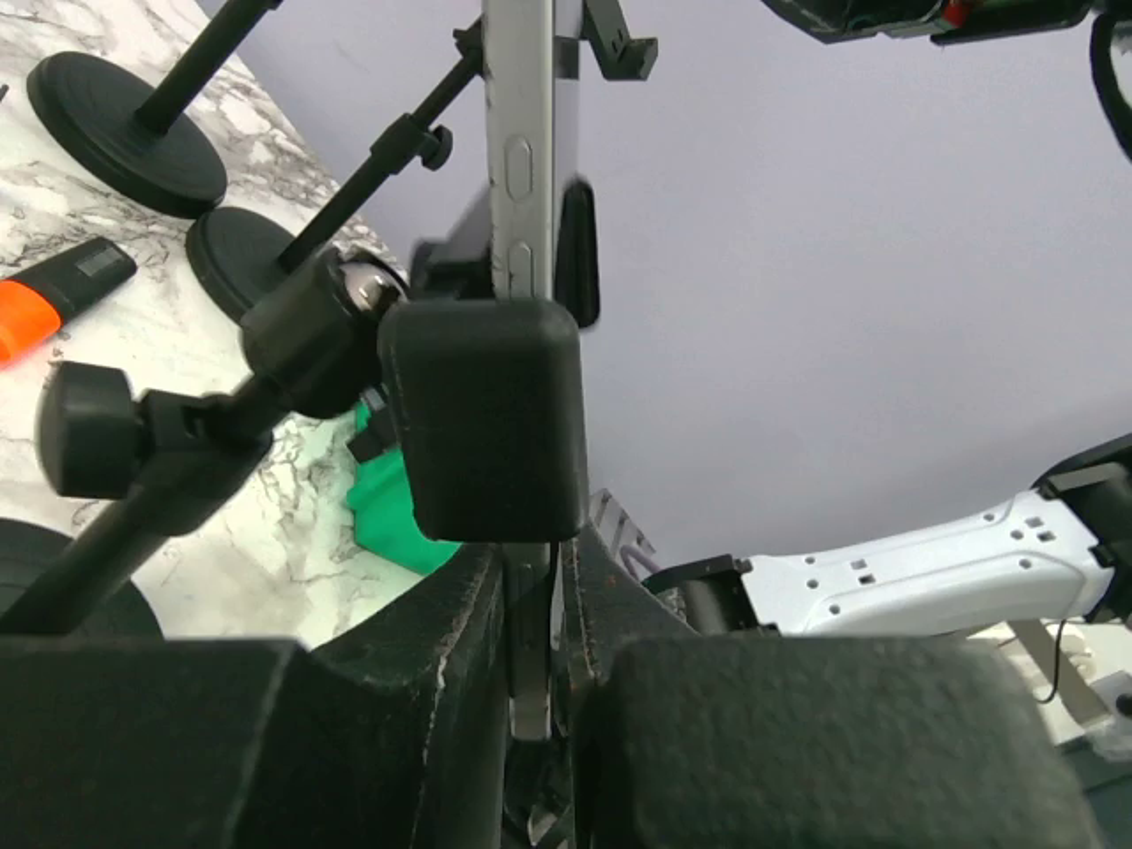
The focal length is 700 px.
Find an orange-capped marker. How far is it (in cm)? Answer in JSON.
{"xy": [45, 296], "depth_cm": 29.5}
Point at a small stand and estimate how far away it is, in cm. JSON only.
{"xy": [128, 131], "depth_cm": 40.5}
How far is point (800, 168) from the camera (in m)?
0.598
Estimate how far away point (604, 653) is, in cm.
7.3
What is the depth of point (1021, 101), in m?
0.549
